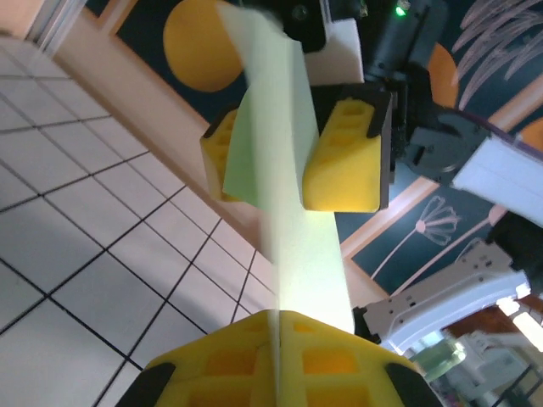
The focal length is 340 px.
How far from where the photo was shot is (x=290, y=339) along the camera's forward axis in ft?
0.242

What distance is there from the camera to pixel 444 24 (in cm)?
24.1

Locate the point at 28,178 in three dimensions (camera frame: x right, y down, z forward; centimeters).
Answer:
(-29.7, -3.3, 40.8)

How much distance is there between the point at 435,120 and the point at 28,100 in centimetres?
56.7

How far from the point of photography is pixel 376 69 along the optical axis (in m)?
0.238

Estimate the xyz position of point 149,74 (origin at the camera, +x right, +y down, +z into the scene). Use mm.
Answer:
(-252, -275, 698)

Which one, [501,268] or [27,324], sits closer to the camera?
[27,324]

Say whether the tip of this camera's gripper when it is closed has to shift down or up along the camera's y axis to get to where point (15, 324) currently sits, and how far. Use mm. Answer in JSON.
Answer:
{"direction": "down", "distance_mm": 69}

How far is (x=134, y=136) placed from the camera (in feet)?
2.213

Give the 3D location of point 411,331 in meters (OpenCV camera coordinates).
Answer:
(0.178, 0.157, 0.417)

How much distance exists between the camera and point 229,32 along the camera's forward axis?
26.05 inches

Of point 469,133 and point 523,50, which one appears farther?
point 523,50

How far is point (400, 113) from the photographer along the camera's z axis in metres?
0.201

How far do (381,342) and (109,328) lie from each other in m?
0.320

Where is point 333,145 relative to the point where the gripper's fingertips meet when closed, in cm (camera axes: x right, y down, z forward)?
(2.5, -6.0, 4.8)

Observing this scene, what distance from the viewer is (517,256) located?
0.375 metres

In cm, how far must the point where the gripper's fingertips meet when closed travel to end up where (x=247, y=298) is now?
49.8

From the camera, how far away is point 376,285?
79.1cm

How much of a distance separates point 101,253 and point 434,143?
383mm

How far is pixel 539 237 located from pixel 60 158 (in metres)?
0.612

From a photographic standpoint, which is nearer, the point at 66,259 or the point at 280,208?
the point at 280,208

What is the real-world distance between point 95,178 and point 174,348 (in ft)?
0.913

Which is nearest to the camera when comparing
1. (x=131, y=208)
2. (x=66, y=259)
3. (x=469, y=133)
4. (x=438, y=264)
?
(x=469, y=133)

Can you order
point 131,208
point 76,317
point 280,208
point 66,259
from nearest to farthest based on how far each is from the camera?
point 280,208
point 76,317
point 66,259
point 131,208

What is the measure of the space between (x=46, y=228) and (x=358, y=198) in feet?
1.236

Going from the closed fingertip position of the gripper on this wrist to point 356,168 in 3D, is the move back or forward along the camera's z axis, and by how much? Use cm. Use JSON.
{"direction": "forward", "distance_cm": 4.2}

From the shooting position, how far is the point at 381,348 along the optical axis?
0.231 feet
